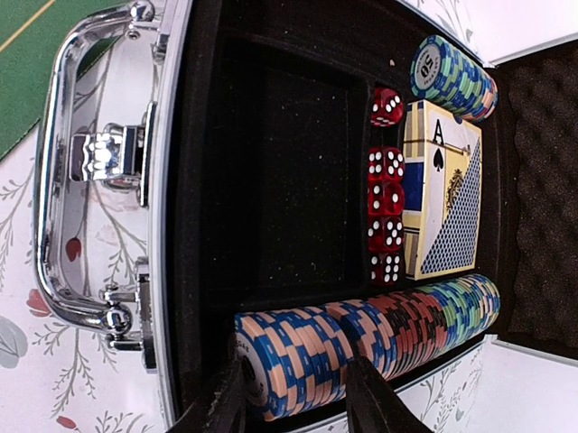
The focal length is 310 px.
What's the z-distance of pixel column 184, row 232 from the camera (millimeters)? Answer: 75 mm.
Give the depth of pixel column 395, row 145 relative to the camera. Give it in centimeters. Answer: 14.7 cm.
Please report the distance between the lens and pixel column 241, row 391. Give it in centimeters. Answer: 8.9 cm.
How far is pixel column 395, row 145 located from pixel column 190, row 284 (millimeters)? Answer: 119 mm.
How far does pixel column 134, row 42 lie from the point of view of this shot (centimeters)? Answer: 9.7 cm.
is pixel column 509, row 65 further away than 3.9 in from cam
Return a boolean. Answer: True
